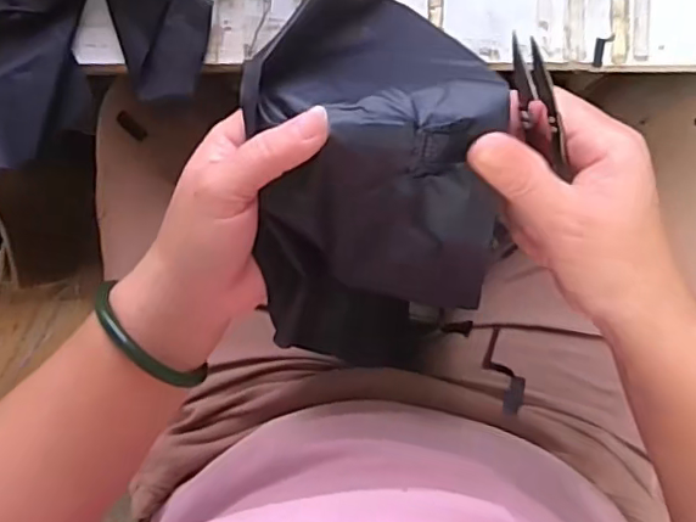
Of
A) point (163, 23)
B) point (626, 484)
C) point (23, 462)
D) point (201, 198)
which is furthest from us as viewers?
point (626, 484)

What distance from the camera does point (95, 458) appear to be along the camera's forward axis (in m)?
0.346

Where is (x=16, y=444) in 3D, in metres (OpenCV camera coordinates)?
(-0.163, 0.090, 0.337)

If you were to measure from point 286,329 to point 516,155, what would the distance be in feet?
0.500

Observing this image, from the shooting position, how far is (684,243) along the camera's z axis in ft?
1.790

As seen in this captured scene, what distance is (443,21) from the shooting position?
442 mm

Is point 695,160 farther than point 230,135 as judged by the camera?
Yes

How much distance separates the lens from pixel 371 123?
1.025ft

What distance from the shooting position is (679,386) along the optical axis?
32.5 cm

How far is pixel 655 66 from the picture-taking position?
1.438 ft

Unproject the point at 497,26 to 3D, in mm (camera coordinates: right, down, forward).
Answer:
(97, -153, 439)

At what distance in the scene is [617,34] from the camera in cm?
43.8

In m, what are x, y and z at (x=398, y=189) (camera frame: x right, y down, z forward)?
(0.024, -0.036, 0.335)

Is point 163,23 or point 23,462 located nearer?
point 23,462

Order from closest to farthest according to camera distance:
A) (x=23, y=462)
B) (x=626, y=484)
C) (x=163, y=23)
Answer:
(x=23, y=462) → (x=163, y=23) → (x=626, y=484)

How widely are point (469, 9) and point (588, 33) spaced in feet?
0.254

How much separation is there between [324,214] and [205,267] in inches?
2.44

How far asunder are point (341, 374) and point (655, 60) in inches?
12.11

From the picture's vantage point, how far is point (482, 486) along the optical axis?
1.361ft

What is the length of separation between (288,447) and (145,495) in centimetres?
14.1

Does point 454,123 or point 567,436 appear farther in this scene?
point 567,436

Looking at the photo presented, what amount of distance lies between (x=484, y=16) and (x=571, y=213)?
198mm

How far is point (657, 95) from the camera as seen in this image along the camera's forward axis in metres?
0.518
